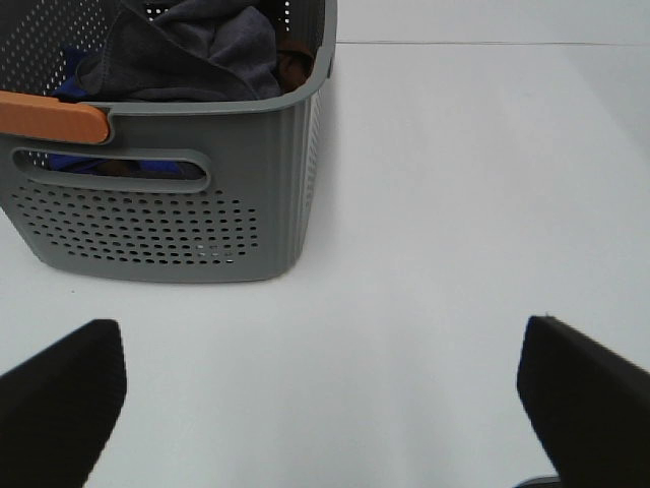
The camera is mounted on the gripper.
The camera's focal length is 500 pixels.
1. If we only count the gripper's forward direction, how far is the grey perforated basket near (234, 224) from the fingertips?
0.238 m or so.
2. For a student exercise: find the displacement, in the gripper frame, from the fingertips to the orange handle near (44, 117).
About 0.149 m left, 0.028 m up and 0.177 m forward.
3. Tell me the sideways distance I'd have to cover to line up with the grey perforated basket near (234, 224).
Just about 0.061 m left.
